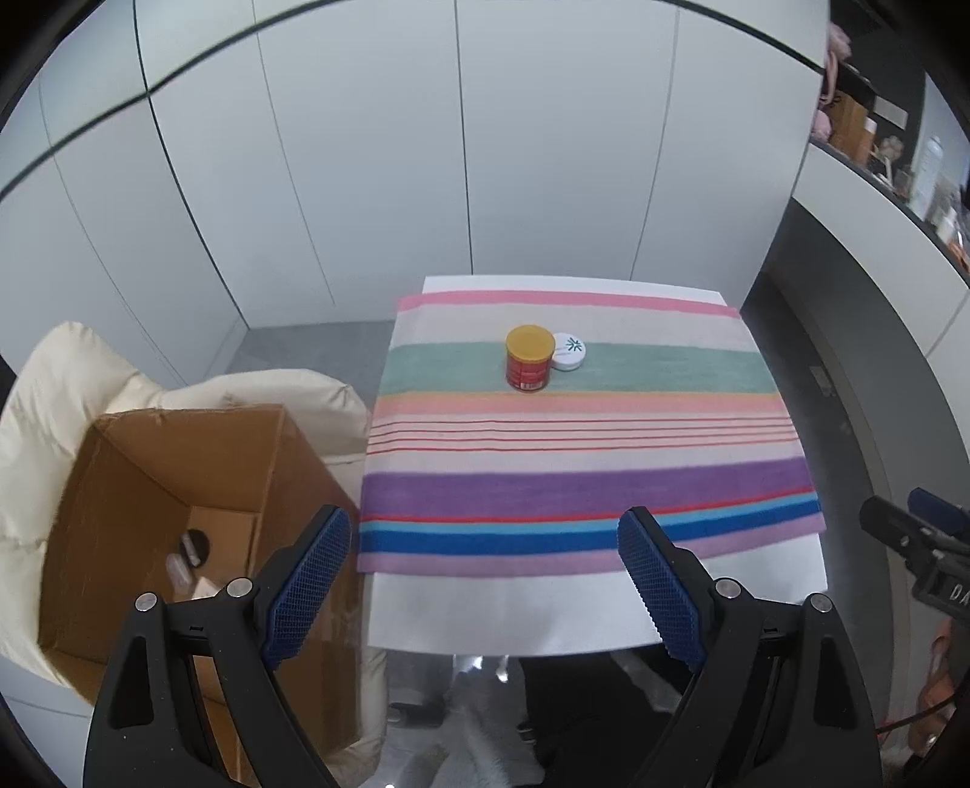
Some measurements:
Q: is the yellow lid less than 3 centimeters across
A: No.
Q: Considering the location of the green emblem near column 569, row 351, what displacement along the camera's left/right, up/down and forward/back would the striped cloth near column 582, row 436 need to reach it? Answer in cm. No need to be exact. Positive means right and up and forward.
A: (+0, +10, +5)
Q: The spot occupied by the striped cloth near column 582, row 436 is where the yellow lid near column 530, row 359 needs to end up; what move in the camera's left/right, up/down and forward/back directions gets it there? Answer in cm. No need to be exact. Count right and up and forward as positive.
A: (+6, -8, +1)
